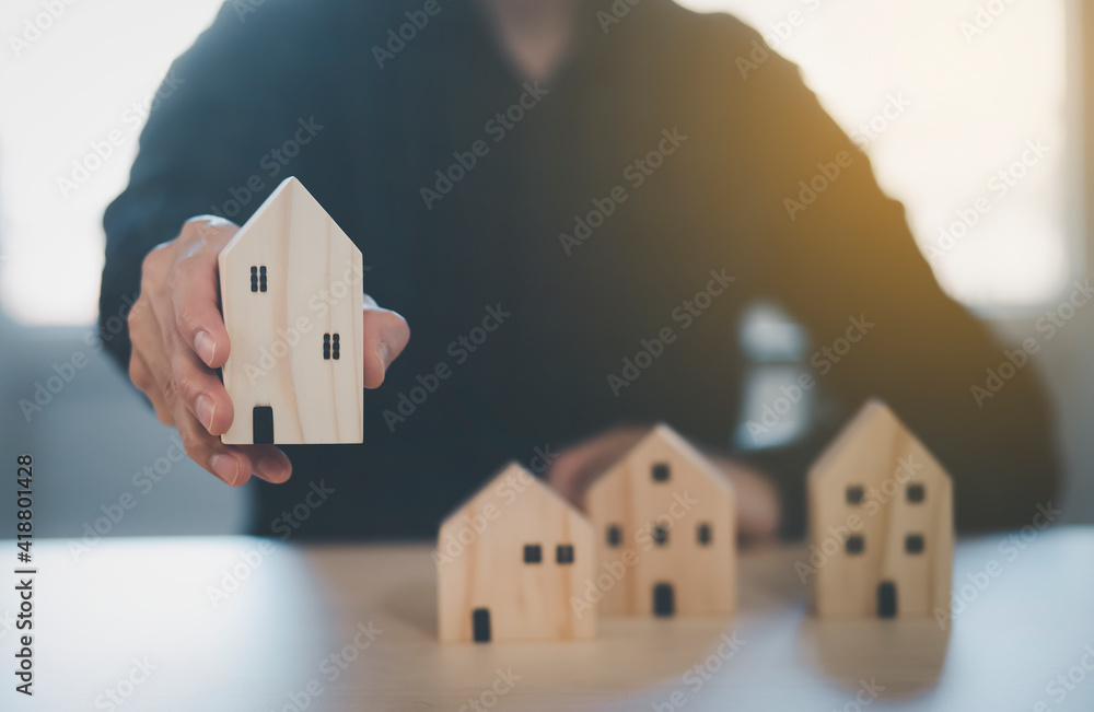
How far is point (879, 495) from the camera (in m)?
1.421
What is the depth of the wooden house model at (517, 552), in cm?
138.8
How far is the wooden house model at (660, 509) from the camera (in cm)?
142.9
